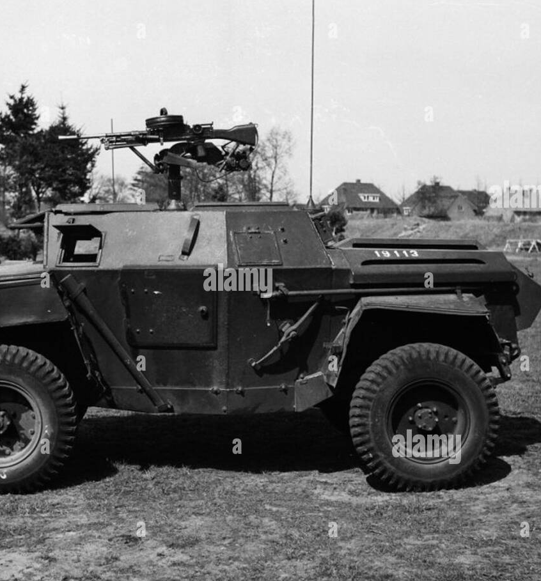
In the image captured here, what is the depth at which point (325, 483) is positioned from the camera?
7271 millimetres

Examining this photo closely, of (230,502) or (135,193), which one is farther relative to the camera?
(135,193)

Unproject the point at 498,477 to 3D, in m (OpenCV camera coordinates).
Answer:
(1.69, 1.39, 7.38)

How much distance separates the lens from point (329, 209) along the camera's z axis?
316 inches

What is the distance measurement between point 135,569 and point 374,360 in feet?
8.64

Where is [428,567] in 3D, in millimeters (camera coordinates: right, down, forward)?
(878, 1537, 5518)

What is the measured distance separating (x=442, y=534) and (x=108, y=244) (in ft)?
10.3

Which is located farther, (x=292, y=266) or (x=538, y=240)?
(x=538, y=240)

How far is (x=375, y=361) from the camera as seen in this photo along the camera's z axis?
7153 mm

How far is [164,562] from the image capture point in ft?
18.4

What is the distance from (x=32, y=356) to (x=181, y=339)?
1.06 m

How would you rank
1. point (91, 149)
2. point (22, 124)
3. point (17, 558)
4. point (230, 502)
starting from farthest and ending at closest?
point (22, 124), point (91, 149), point (230, 502), point (17, 558)

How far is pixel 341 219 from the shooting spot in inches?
978

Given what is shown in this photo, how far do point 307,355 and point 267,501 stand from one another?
3.65 feet

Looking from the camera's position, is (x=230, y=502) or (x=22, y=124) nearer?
(x=230, y=502)

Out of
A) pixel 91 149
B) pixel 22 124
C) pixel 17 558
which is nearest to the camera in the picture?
pixel 17 558

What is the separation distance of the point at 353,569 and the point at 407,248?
3002mm

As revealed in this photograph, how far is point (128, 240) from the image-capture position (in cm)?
731

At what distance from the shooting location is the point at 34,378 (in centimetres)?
687

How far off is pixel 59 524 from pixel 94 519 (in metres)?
0.23

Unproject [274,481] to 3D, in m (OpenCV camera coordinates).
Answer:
(0.03, 1.41, 7.32)

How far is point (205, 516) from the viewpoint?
645 centimetres

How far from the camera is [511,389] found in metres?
11.1
